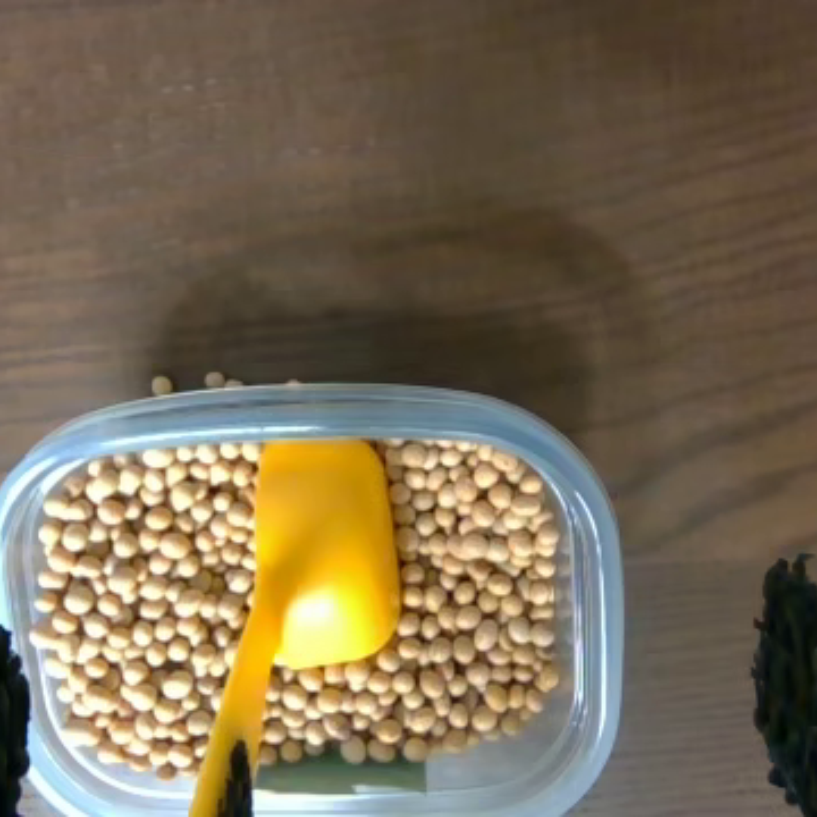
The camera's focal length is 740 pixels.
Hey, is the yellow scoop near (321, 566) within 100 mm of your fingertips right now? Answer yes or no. Yes.
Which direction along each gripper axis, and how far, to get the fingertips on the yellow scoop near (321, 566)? 11 mm to the left / 39 mm down / 75 mm forward.
